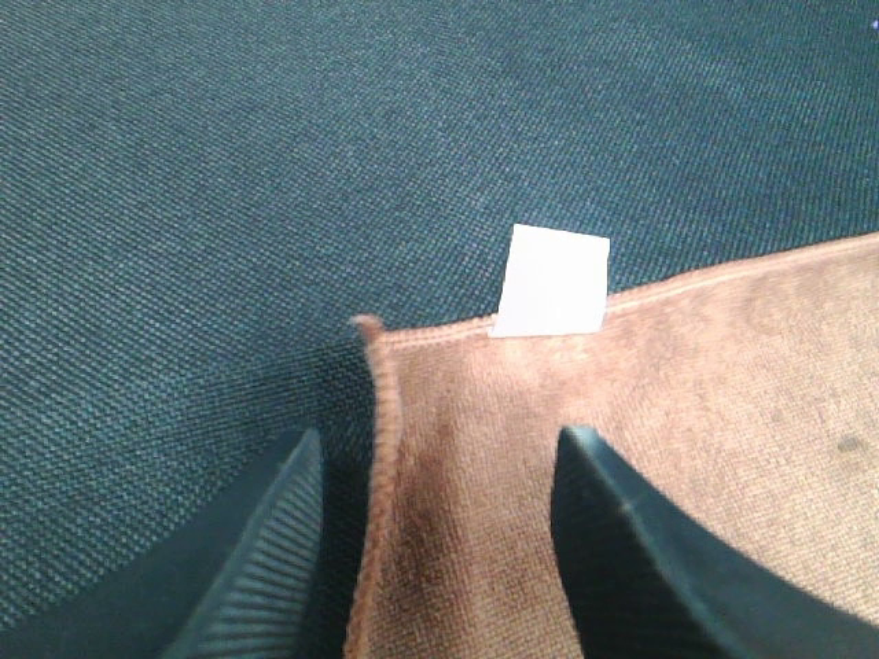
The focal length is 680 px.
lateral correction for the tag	3 cm to the right
